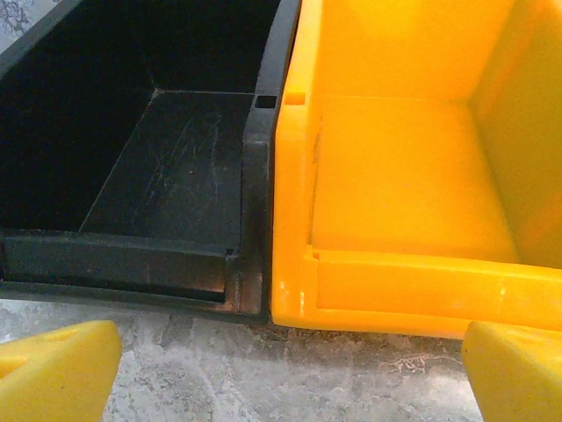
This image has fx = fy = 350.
In which direction, right or left, would the black bin at (x=139, y=105) travel across the frame if it were brought toward the middle?
right
If the gripper is at the image centre, which way, left or right, must it move in the image to get away from the yellow-orange bin at (x=418, y=202)?
left
For a person standing where the camera is and facing the same way, which hand, left or right, is nearer to the yellow-orange bin at (x=418, y=202)?
right
